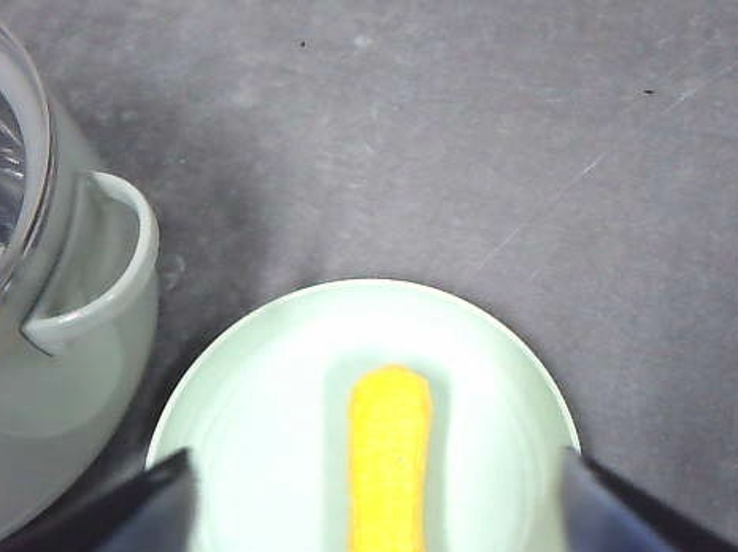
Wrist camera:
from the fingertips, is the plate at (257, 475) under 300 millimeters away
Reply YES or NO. YES.
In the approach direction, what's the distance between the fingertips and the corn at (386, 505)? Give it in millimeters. 142 millimeters.
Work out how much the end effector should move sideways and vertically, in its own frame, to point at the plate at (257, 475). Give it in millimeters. Left 59 millimeters; down 122 millimeters.
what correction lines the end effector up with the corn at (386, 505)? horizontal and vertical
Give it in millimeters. Right 4 millimeters; down 109 millimeters.
